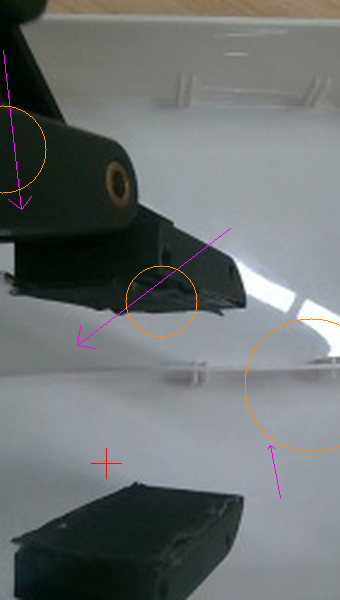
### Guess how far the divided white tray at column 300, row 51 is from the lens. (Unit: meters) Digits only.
0.157

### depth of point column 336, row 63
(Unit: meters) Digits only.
0.160

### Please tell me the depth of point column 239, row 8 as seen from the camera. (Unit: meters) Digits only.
0.171

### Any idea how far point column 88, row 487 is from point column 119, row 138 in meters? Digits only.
0.101

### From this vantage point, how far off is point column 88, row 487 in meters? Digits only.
0.143

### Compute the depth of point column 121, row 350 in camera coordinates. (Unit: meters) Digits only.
0.150

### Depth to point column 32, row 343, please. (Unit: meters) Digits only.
0.148

